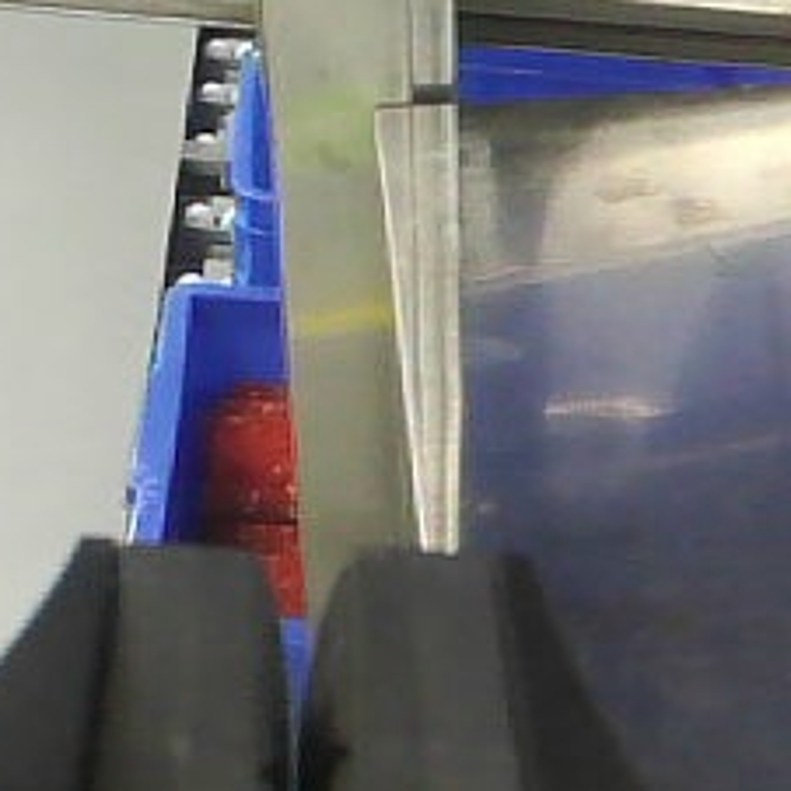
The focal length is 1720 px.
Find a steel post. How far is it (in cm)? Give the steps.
Location: (344, 50)
Edge pixels: (270, 75), (452, 67)
Span in pixels = sqrt((452 - 270)^2 + (75 - 67)^2) = 182 px
True span: about 6.1 cm
Depth = focal length * true span / span in pixels = 1720 * 6.1 / 182 = 57.6 cm
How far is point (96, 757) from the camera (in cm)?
9.3
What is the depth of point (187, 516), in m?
0.918
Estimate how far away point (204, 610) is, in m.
0.108
